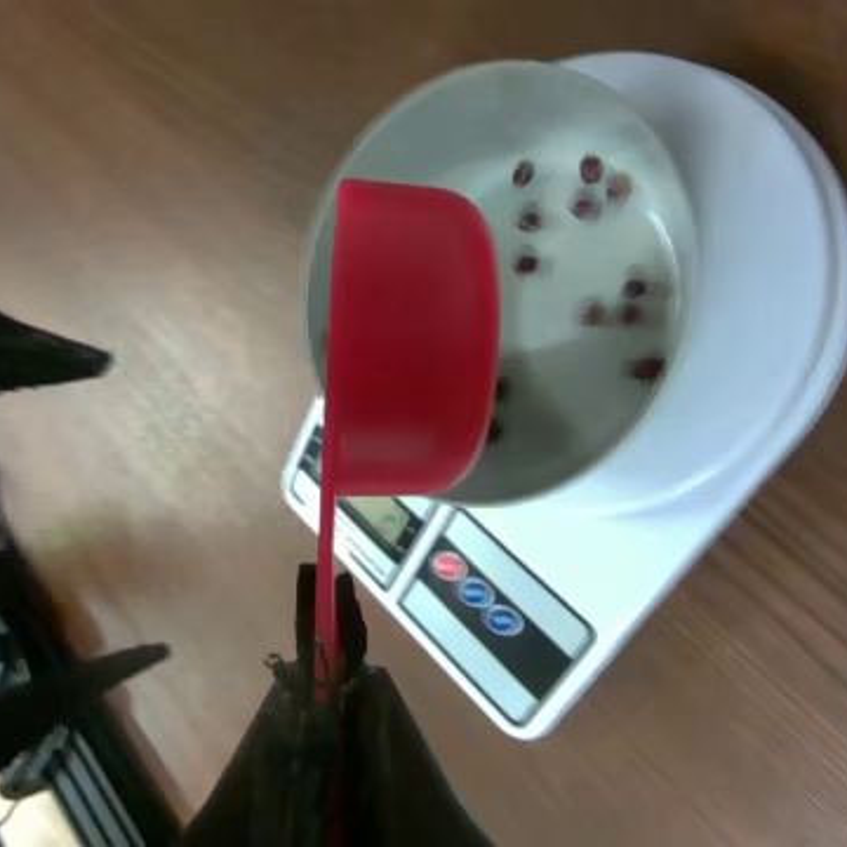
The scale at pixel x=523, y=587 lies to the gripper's right.
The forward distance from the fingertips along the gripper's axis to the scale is 15.2 cm.
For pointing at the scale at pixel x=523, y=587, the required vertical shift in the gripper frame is down.
